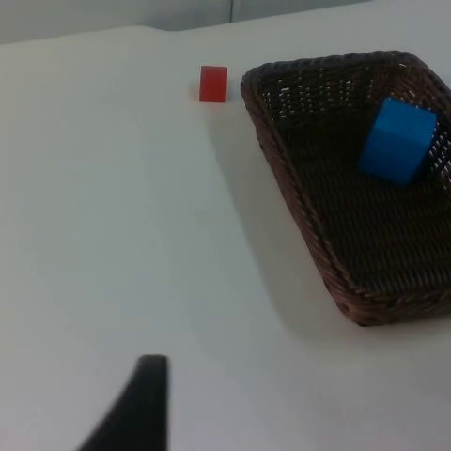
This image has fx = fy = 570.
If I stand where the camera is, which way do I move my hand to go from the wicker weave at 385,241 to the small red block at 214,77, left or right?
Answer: Left.
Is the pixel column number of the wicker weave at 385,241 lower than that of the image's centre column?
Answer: No.
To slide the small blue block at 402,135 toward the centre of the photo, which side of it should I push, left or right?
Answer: Right.
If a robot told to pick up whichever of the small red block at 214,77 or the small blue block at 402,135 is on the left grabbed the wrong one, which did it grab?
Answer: The small blue block.
